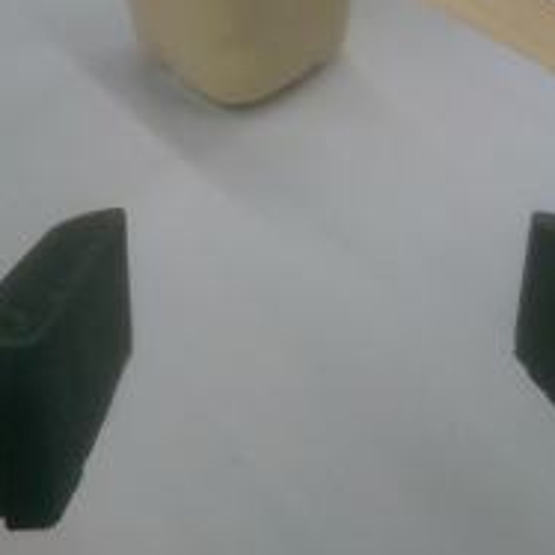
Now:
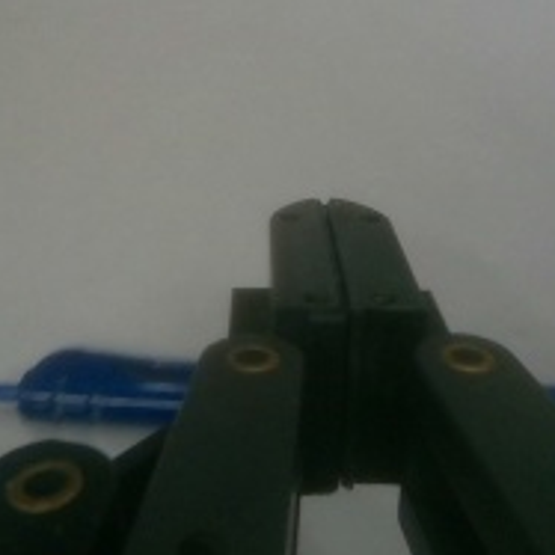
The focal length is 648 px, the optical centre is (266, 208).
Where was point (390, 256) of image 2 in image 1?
on the gripper
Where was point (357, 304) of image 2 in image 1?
on the gripper
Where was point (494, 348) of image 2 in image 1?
on the gripper
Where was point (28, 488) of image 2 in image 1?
on the gripper
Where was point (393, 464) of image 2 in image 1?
on the gripper
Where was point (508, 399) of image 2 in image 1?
on the gripper
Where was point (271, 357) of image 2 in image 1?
on the gripper
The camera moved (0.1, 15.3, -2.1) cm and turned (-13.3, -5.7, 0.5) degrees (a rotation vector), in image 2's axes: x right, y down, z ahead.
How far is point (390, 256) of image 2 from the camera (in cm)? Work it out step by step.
In image 1: it moves with the camera, so can't triangulate
Depth ≈ 8.9 cm
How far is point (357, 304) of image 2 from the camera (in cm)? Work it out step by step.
In image 1: it moves with the camera, so can't triangulate
Depth ≈ 7.7 cm
